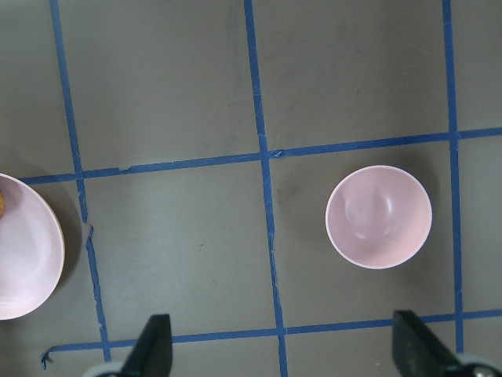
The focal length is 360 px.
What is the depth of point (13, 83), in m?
0.463
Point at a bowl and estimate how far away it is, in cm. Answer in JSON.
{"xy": [379, 211], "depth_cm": 46.2}
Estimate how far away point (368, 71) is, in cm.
44.6
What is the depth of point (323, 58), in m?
0.446
